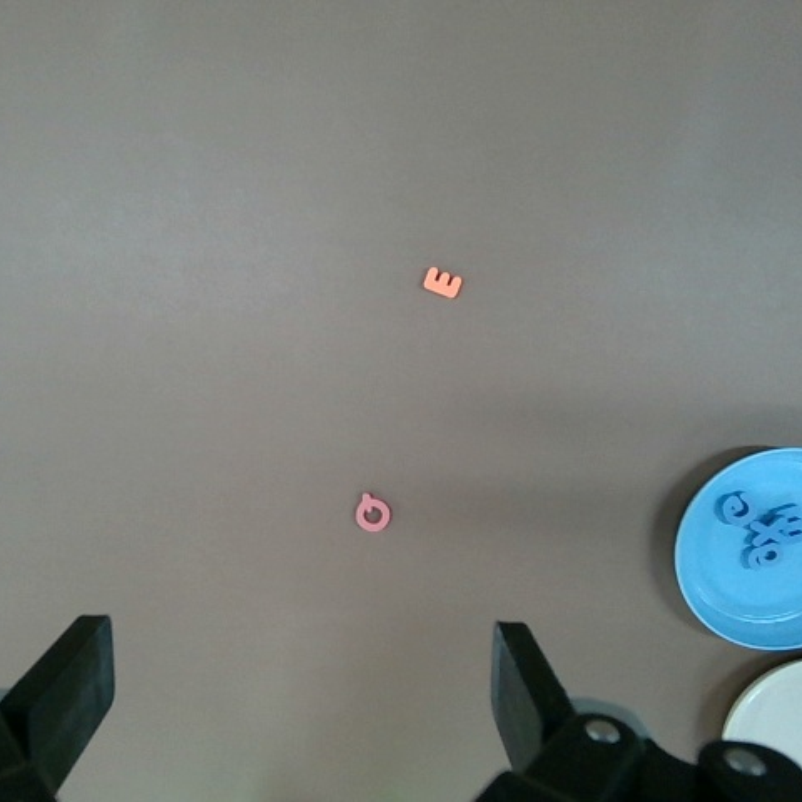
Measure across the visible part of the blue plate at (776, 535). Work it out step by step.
Real span ≈ 19.6 cm
Opposite edges: (774, 450), (774, 649)
Span in the image = 649 − 450 = 199 px
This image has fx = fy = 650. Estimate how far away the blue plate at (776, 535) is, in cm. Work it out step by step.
Distance = focal length × real span / span in the image = 650 × 19.6 / 199 = 64.0 cm
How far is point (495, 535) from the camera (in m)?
0.636
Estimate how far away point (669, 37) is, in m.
0.564
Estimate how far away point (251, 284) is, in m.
0.612
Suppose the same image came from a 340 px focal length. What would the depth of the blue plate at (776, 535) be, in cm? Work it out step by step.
Distance = focal length × real span / span in the image = 340 × 19.6 / 199 = 33.5 cm
